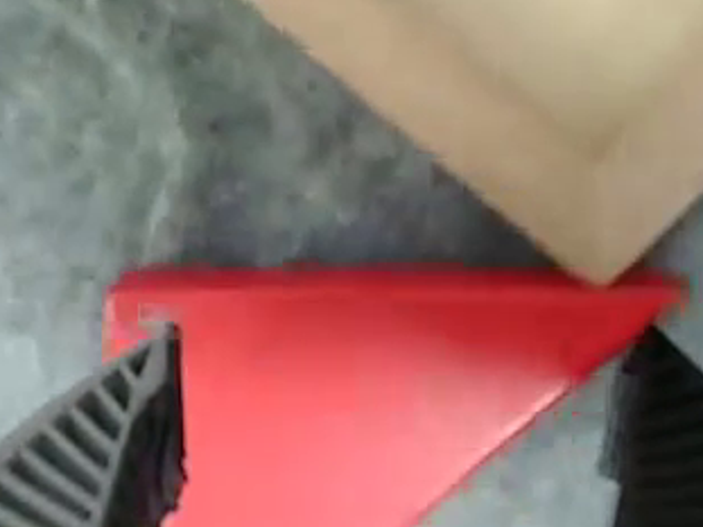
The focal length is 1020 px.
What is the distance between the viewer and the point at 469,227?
12.6 cm

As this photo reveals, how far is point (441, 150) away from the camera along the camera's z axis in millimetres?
115

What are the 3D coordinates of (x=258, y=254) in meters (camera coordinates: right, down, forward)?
(-0.012, -0.001, 0.130)

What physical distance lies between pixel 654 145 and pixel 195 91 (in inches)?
2.11

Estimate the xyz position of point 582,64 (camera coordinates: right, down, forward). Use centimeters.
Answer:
(2.6, -2.2, 11.6)

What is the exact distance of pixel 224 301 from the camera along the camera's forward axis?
0.401 feet

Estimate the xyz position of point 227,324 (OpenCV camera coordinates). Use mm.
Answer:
(-15, 7, 123)

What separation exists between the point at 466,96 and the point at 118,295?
0.049 meters

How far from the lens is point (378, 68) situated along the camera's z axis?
11.3cm

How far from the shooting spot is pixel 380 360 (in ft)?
0.398

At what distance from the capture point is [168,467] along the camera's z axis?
11.3 centimetres

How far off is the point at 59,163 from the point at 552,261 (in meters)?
0.063

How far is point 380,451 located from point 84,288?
0.045 metres

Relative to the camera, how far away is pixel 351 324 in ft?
0.395

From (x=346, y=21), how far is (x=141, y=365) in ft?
0.146

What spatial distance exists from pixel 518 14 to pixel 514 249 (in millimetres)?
28

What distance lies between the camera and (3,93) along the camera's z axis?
0.419 feet

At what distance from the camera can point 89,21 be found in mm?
123
